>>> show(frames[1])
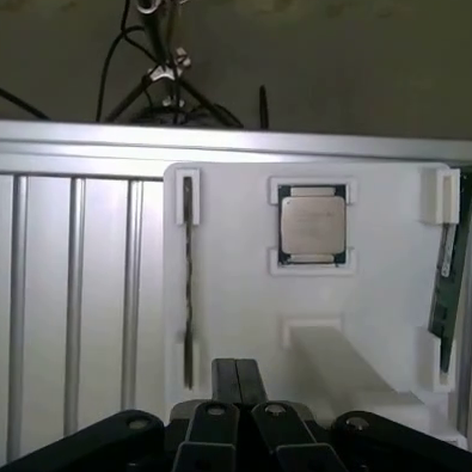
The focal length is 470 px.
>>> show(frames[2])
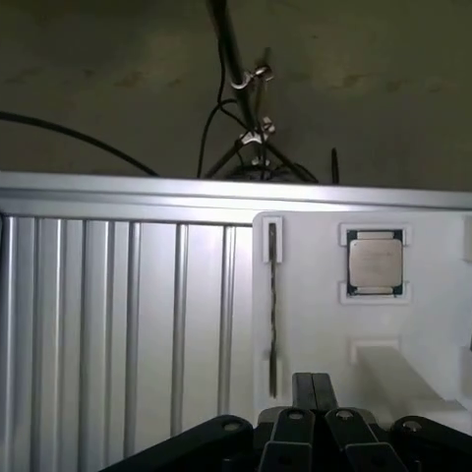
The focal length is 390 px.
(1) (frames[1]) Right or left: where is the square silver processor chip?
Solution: right
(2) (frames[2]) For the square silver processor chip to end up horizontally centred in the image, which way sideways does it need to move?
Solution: left
